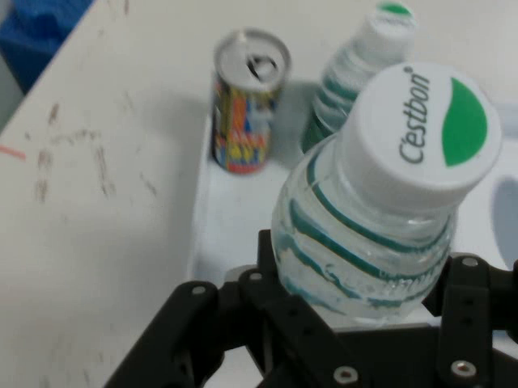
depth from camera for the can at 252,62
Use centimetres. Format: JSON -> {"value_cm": 33.0}
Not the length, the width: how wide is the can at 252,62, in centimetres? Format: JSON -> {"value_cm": 4.6}
